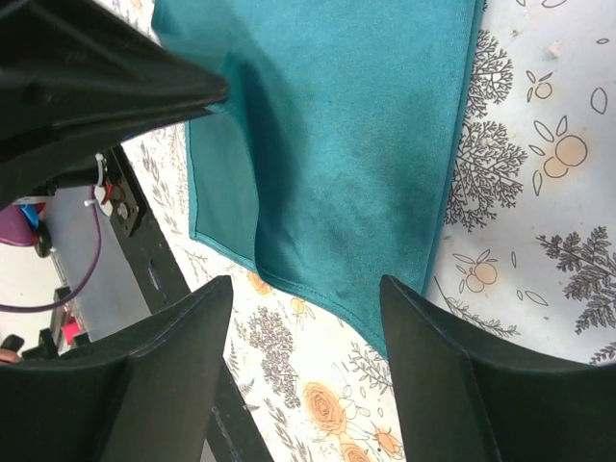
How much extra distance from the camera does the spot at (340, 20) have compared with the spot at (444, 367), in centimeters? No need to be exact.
~11 cm
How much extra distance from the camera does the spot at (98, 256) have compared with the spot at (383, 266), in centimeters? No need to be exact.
~38 cm
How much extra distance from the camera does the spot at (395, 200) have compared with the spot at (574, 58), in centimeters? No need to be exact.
~6 cm
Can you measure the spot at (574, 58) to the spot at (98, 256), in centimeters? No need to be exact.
~62 cm
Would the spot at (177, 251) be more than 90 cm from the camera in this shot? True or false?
False
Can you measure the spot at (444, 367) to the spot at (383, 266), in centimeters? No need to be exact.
~12 cm
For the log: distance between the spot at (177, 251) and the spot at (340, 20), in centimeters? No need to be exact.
~27 cm
